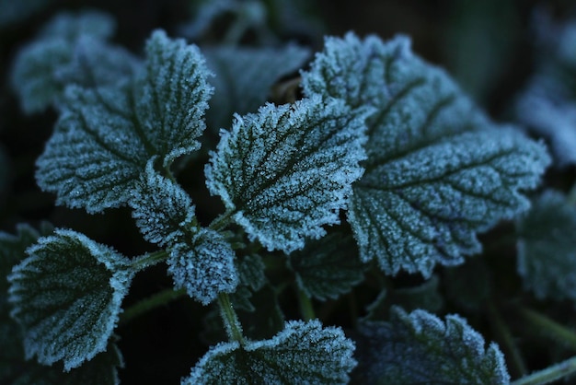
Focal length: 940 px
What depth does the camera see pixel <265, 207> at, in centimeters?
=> 16.6
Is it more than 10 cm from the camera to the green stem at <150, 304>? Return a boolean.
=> true
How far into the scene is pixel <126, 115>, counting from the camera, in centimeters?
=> 18.8
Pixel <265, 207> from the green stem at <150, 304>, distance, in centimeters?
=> 3.3
